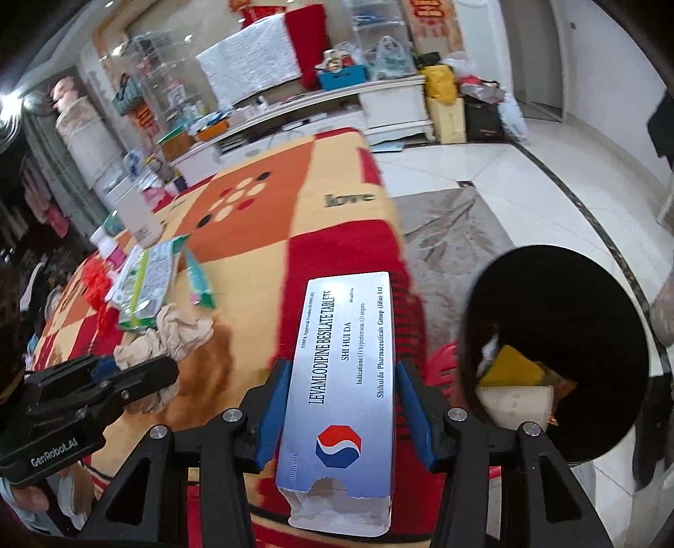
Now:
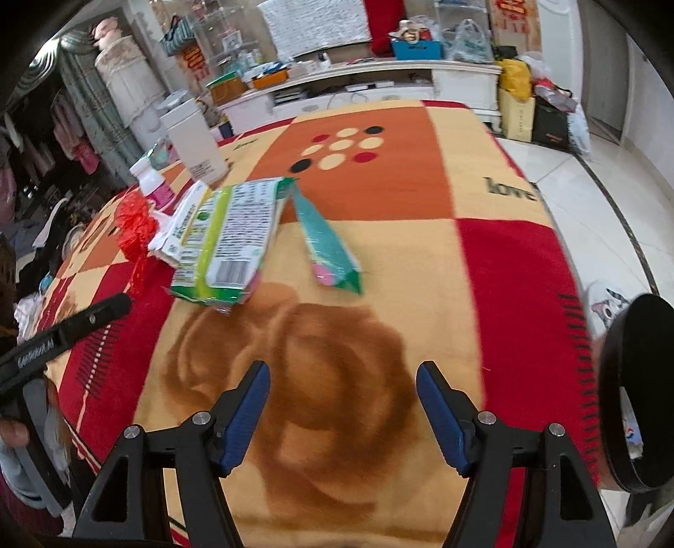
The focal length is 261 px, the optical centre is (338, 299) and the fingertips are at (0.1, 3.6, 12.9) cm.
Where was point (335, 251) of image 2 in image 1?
[199, 283]
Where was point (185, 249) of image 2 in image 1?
[125, 297]
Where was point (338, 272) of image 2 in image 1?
[200, 297]
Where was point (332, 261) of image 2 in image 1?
[199, 290]
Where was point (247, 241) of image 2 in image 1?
[157, 286]
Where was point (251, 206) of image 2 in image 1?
[159, 261]
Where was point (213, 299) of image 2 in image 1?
[138, 326]
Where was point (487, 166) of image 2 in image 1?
[339, 183]
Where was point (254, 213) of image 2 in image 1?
[161, 265]
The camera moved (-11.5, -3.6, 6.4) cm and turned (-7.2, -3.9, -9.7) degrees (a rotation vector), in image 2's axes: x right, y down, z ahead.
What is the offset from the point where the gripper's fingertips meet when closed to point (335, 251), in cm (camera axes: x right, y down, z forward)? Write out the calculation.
Match in image 1: (199, 283)
Lens distortion: too large to triangulate
Depth by eye ≈ 17.8 cm
Right of the camera = (x − centre x) × depth ÷ focal length = (335 − 338) × 17.8 ÷ 261 = -0.2 cm
Down from the camera = (y − centre y) × depth ÷ focal length = (251 − 299) × 17.8 ÷ 261 = -3.3 cm
From the fingertips = (right, down, depth) − fingertips = (-0.2, -3.3, 17.8) − (0.1, 3.6, 12.9) = (-0.3, -6.9, 4.9) cm
Between the fingers? no
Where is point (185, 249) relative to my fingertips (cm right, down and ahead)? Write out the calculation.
Match in image 1: (125, 297)
Lens distortion: too large to triangulate
Depth by eye ≈ 19.7 cm
Right of the camera ≈ -13.4 cm
Down from the camera ≈ -4.4 cm
From the fingertips = (right, down, depth) − fingertips = (-13.4, -4.4, 19.7) − (0.1, 3.6, 12.9) = (-13.5, -8.0, 6.8) cm
Between the fingers? no
